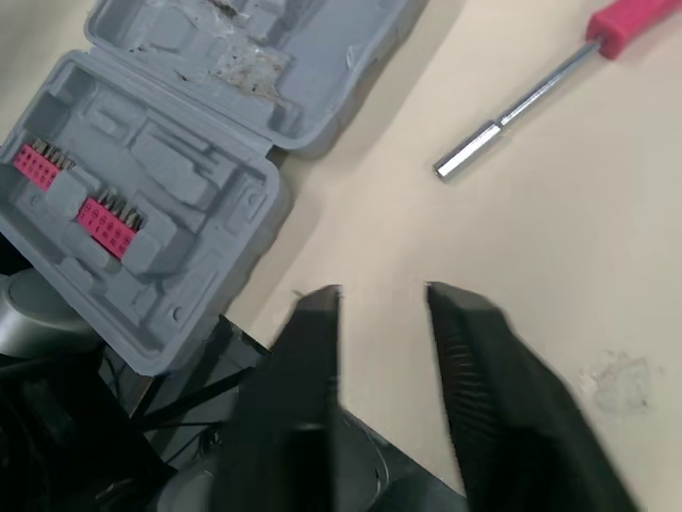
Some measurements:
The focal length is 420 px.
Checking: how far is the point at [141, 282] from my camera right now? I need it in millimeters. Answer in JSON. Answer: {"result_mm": 230}
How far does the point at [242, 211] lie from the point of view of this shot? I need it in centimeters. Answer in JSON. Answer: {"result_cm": 22.3}
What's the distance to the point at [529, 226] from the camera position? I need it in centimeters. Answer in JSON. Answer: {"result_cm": 19.2}
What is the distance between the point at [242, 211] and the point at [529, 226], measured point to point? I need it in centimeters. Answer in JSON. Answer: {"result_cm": 14.3}
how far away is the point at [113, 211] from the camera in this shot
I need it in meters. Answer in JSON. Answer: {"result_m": 0.245}
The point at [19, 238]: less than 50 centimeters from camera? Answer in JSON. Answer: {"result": true}
